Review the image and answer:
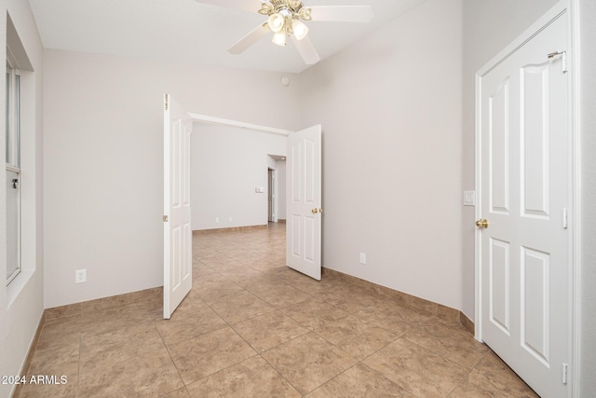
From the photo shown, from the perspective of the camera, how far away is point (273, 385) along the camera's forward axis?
1527 millimetres

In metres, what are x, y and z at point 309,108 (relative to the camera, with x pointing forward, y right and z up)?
(3.94, 0.18, 1.39)

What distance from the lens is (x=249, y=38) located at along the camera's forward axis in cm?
207

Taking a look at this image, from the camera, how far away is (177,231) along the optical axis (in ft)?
8.63

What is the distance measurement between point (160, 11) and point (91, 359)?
111 inches

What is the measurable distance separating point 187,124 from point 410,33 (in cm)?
258

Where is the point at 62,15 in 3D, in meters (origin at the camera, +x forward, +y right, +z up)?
(2.14, -1.96, 1.53)

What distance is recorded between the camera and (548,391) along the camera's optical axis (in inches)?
53.7

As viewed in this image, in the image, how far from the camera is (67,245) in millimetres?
2523

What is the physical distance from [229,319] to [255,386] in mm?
951

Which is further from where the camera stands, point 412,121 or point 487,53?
point 412,121

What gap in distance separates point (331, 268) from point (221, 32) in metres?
3.12

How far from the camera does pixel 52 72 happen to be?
247 centimetres

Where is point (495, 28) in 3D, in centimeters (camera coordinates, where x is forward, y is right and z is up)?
(182, 140, 121)

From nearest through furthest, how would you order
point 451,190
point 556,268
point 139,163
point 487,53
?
1. point 556,268
2. point 487,53
3. point 451,190
4. point 139,163

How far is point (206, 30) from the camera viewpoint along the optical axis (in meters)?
2.55

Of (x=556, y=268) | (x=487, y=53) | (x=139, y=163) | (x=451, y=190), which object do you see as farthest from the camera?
(x=139, y=163)

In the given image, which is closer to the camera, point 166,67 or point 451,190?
point 451,190

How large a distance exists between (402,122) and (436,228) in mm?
1135

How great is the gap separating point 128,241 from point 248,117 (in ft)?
6.98

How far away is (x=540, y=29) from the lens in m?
1.43

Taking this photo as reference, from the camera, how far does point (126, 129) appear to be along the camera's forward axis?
2762 millimetres
